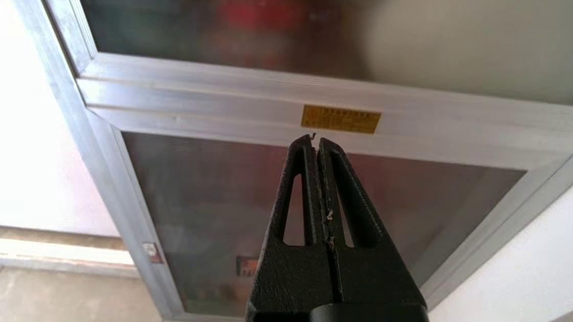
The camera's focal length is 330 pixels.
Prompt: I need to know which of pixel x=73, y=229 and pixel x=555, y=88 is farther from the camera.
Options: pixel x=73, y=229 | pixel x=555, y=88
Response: pixel x=73, y=229

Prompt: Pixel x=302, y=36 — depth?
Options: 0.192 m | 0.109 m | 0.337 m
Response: 0.337 m

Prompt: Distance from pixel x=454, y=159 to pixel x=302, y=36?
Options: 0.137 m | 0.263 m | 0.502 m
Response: 0.263 m

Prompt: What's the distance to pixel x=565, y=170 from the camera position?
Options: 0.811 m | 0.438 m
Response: 0.438 m

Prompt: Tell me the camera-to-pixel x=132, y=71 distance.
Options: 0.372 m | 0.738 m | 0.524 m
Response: 0.372 m

